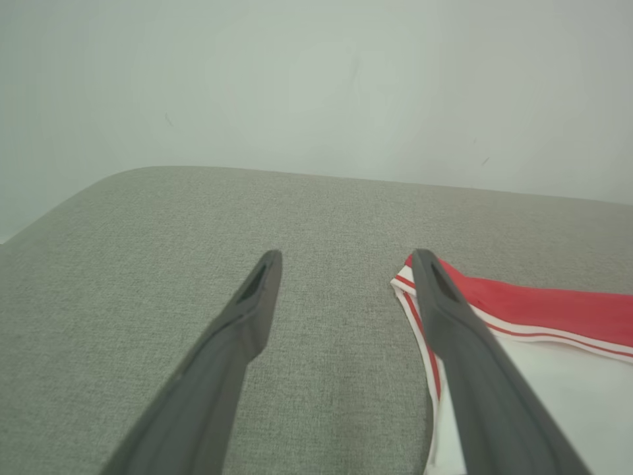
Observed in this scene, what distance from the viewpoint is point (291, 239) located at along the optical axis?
297mm

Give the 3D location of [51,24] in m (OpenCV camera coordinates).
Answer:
(-0.416, -0.336, 0.516)

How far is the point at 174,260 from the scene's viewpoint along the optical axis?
27.3 centimetres

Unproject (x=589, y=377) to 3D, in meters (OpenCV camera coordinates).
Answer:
(0.161, 0.083, 0.167)

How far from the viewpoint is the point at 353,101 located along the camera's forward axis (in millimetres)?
557

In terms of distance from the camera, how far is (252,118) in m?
0.581

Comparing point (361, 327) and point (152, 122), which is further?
point (152, 122)

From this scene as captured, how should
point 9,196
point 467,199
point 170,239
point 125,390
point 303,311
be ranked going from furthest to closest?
1. point 9,196
2. point 467,199
3. point 170,239
4. point 303,311
5. point 125,390

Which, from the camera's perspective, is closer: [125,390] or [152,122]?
[125,390]

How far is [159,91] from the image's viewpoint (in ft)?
1.855

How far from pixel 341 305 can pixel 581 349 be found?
15.7 centimetres

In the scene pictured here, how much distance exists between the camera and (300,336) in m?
0.210

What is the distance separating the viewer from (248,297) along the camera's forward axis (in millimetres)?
89

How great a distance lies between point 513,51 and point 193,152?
581 millimetres

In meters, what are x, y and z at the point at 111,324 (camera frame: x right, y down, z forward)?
(-0.139, 0.059, 0.221)

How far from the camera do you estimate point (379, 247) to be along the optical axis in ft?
0.946

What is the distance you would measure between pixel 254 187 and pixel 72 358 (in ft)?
0.836

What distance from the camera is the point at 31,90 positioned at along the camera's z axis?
56.8 centimetres

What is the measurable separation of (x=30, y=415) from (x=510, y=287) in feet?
1.048

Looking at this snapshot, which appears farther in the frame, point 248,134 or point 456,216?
point 248,134

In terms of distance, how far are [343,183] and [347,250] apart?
164mm

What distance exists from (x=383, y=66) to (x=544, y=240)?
379mm

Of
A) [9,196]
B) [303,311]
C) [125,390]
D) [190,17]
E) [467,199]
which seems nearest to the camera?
[125,390]
